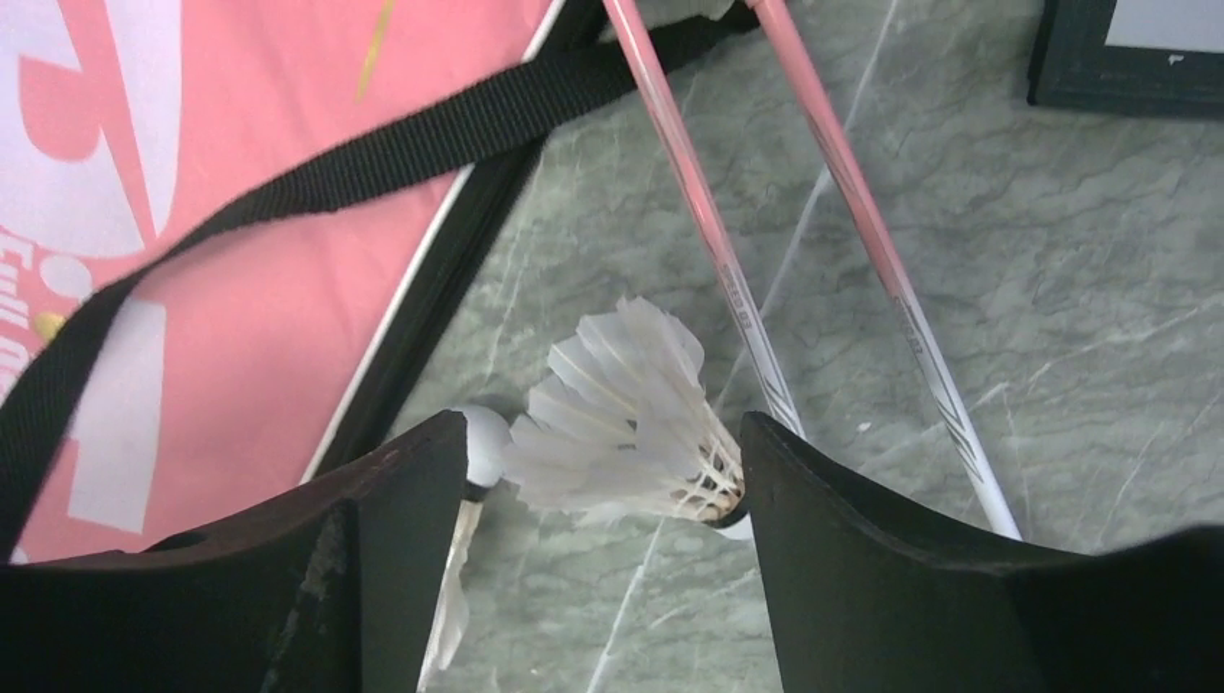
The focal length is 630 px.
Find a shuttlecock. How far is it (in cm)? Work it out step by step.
Position in the image: (622, 448)
Opposite edges: (624, 514), (647, 300)
Span in pixels = √((647 - 624)² + (514 - 300)²) = 215 px
True span ≈ 5.9 cm
Depth = focal length × true span / span in pixels = 630 × 5.9 / 215 = 17.3 cm
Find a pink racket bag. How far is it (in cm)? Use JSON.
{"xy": [269, 152], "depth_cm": 17.6}
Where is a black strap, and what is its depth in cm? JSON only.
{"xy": [533, 97], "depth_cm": 16.4}
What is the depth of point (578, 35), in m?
0.17
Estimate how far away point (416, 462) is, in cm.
11.2
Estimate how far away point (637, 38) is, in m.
0.15
